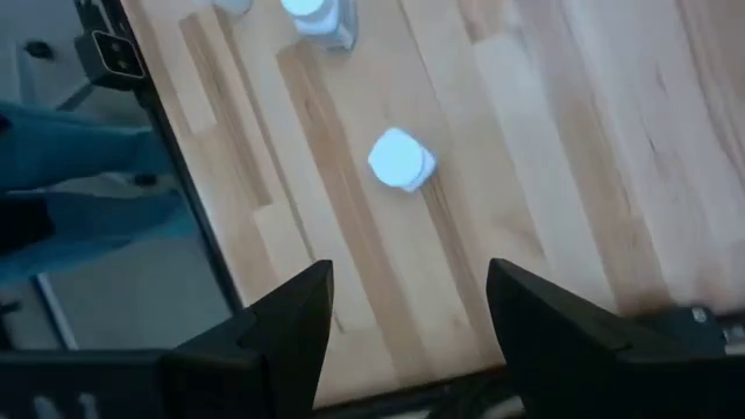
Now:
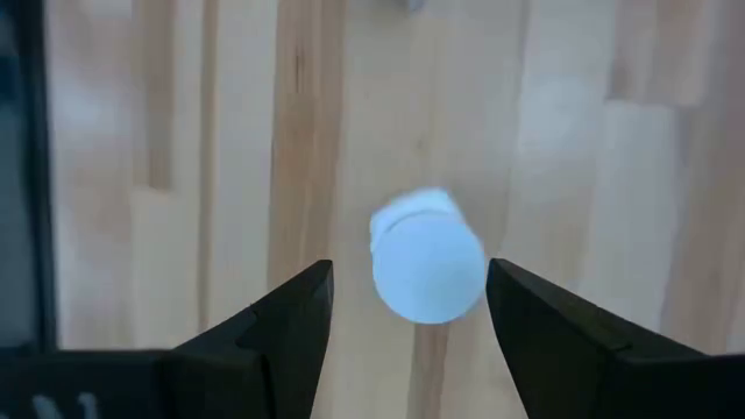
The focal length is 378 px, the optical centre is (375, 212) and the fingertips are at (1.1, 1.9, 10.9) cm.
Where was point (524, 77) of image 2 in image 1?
[423, 57]
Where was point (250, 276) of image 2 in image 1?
[329, 224]
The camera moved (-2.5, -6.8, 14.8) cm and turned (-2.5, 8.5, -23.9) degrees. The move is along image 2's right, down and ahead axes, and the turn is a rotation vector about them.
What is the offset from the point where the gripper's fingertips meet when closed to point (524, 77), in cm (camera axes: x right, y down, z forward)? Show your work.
Match in image 1: (423, 57)
Lens distortion: small
With the camera's turn undone = (423, 57) rotated by (2.5, -8.5, 23.9) degrees = (430, 63)
Disparity in x = 430 - 524 = -94 px
Pixels from centre = 430 - 375 = 55 px
Depth = (focal length * move right - pixels from centre * move ahead) / disparity = (378 * (-2.5) - 55 * 14.8) / (-94) = (-945 - 814) / (-94) = -1759 / (-94) = 18.7 cm
Right of the camera = (x - centre x) * depth / focal length = (524 - 375) * 18.7 / 378 = 7.4 cm
Down from the camera = (y - centre y) * depth / focal length = (77 - 212) * 18.7 / 378 = -6.7 cm
Offset = (right, down, depth) - fingertips = (7.4, -6.7, 18.7) - (1.1, 1.9, 10.9) = (6.3, -8.6, 7.8) cm
Between the fingers? no
